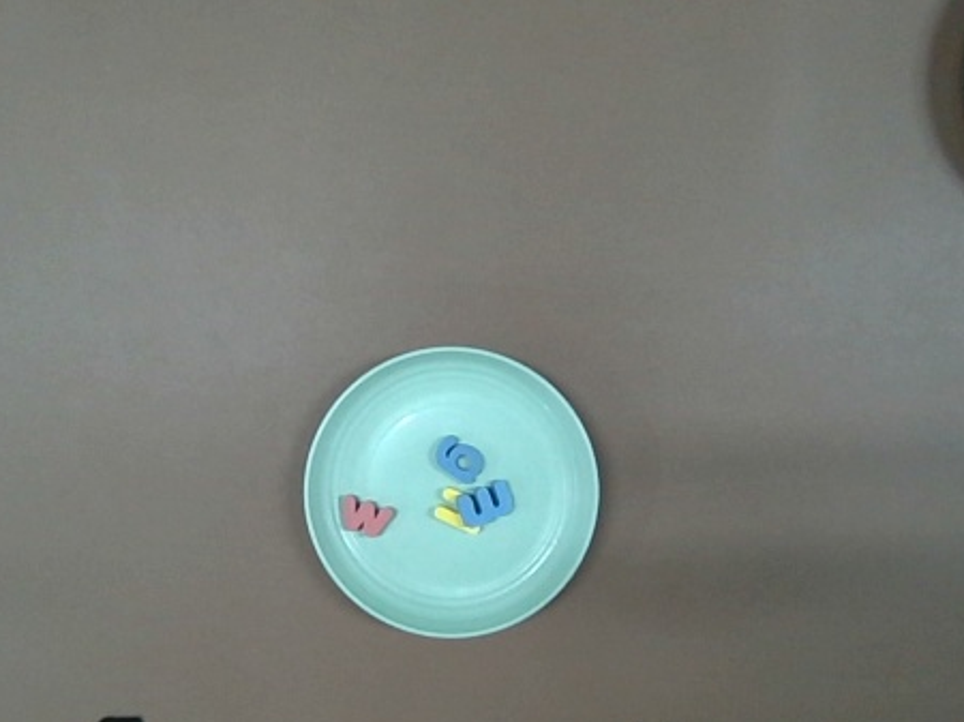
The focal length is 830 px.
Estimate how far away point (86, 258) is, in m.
0.576
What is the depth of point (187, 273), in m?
0.577
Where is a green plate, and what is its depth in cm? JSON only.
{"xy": [429, 577], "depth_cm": 59.1}
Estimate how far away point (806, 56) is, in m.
0.562
